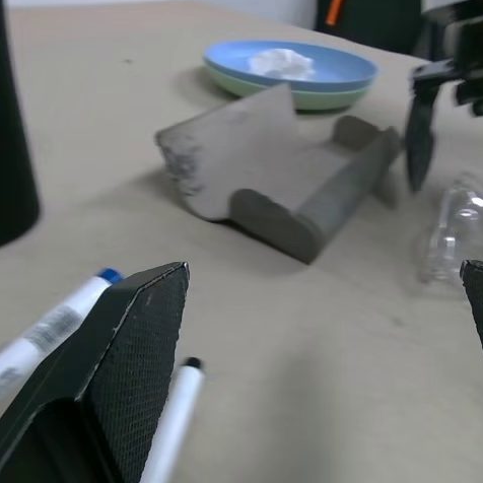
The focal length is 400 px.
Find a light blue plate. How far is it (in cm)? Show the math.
Position in the image: (342, 71)
Edges: (205, 53), (373, 77)
Size in pixels = sqrt((373 - 205)**2 + (77 - 53)**2) = 170 px
True size ~ 17.7 cm
Depth = focal length * true size / size in pixels = 400 * 17.7 / 170 = 41.6 cm
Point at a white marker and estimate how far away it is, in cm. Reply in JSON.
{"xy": [14, 363], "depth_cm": 13.4}
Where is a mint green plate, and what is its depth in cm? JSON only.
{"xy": [309, 99], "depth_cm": 36.6}
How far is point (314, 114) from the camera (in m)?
0.388
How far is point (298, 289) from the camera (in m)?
0.196
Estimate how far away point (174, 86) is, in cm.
39.7
